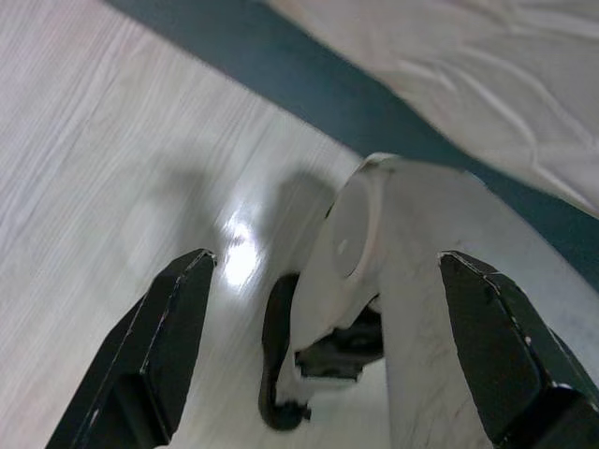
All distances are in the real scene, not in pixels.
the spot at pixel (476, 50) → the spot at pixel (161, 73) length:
40.2cm.
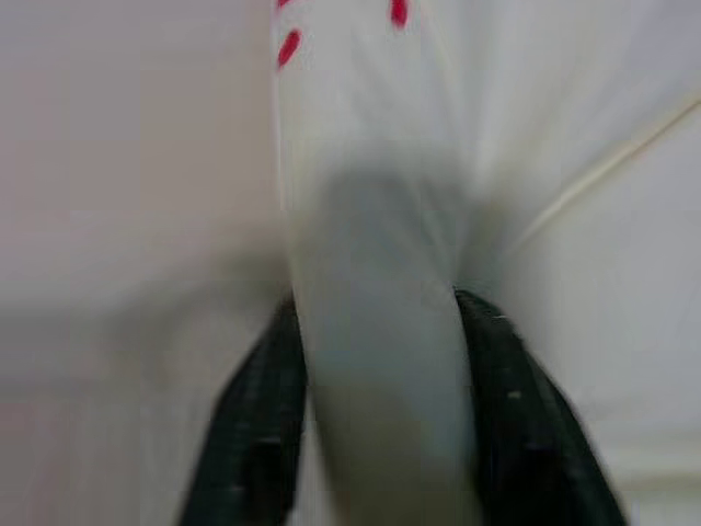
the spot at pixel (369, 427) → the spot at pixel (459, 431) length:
1.5cm.
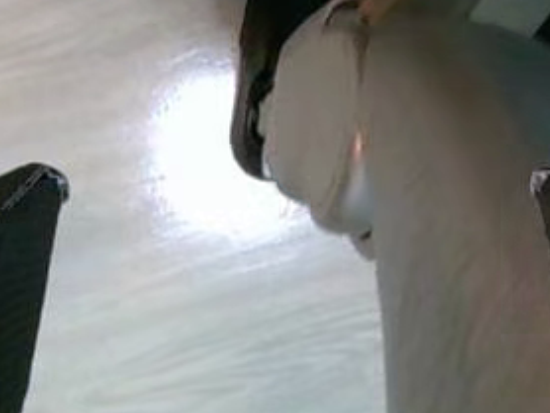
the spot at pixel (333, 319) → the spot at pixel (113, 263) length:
19.4cm.
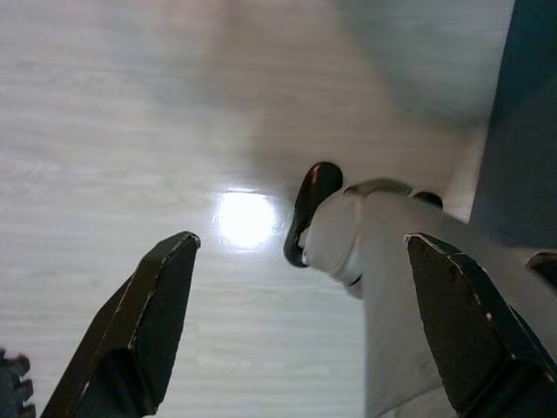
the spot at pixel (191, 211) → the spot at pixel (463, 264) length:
55.1cm.
